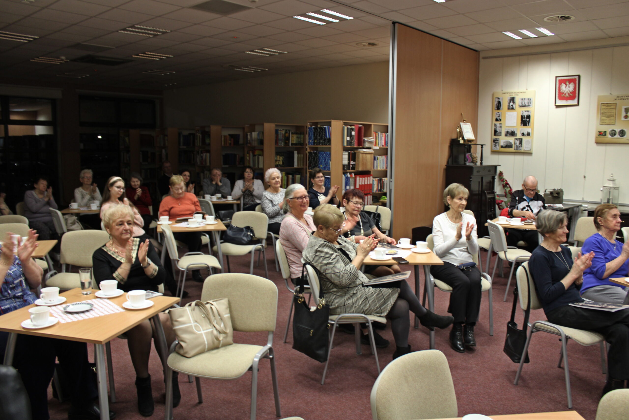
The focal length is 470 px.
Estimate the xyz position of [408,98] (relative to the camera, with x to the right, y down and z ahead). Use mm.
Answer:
(1475, -1751, 7328)

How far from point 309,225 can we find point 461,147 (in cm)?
471

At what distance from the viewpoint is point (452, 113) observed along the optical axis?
841cm

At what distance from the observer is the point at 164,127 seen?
15336 millimetres

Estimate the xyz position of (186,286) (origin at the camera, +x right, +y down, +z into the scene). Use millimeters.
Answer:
(-1591, 944, 5793)

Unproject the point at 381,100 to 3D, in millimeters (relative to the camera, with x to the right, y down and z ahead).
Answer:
(1391, -2258, 9641)

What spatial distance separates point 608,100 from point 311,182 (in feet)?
16.7

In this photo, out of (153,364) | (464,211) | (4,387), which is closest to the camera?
(4,387)

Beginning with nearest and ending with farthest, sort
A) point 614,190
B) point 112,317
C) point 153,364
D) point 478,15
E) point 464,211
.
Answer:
point 112,317
point 153,364
point 464,211
point 478,15
point 614,190

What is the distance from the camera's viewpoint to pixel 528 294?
10.8 ft

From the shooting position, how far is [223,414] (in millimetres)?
2959

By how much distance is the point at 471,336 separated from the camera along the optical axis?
13.1 ft

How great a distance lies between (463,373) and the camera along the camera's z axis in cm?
354

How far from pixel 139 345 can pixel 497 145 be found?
7.80 metres

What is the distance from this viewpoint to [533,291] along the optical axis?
3328 mm

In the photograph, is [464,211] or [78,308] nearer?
[78,308]

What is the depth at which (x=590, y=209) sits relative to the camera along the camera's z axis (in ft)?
25.4

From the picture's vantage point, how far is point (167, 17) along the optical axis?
655cm

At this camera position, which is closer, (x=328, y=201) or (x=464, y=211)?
(x=464, y=211)

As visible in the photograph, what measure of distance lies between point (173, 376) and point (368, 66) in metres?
8.40

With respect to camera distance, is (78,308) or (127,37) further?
(127,37)

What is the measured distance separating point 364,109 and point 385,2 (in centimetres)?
410

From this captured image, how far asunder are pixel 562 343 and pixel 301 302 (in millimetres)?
1722
